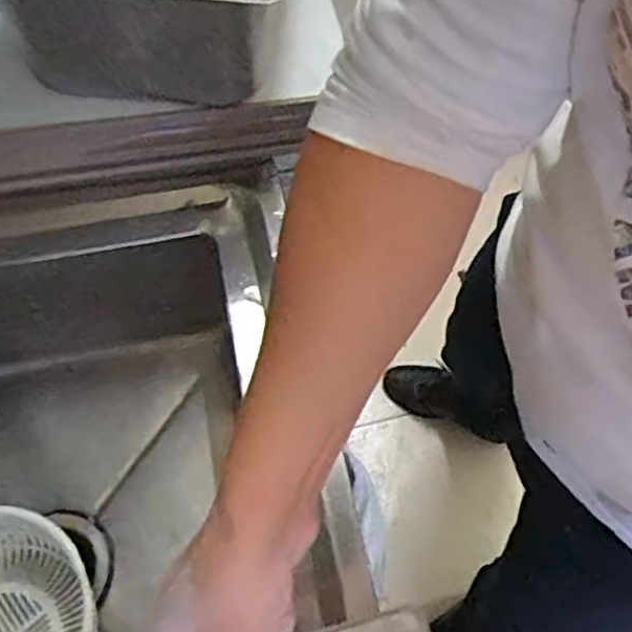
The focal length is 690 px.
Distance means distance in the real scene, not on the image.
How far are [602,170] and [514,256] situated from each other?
0.098m

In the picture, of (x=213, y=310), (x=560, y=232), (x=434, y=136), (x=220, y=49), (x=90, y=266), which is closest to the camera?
(x=434, y=136)

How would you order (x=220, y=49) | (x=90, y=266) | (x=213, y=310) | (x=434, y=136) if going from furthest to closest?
(x=213, y=310) > (x=90, y=266) > (x=220, y=49) > (x=434, y=136)

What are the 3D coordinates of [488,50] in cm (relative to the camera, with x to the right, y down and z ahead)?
(6.5, -9.9, 24.7)

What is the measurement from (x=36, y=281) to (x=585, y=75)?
550 mm

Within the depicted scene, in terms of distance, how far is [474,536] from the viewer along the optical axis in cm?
137.4

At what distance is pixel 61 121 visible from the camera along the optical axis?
632 millimetres

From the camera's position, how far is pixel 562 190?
33.1 cm

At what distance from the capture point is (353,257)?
0.329 metres

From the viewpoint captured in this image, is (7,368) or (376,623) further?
(7,368)

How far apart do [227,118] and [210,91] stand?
0.117 feet

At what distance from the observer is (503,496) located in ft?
4.611

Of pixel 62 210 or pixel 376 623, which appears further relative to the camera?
pixel 62 210

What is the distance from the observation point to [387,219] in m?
0.328

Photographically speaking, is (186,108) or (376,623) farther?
(186,108)

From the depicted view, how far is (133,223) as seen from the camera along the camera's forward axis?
659 mm

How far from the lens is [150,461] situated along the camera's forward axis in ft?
2.486

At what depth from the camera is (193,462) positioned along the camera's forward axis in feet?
2.535

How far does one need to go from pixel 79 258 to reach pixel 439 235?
42.4 centimetres

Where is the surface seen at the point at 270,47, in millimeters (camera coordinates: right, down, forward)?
(-41, -245, 618)

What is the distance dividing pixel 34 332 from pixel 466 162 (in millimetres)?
568

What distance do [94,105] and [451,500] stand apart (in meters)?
1.054

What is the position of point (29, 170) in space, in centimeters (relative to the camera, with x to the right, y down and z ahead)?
(-26.4, -13.7, 66.4)
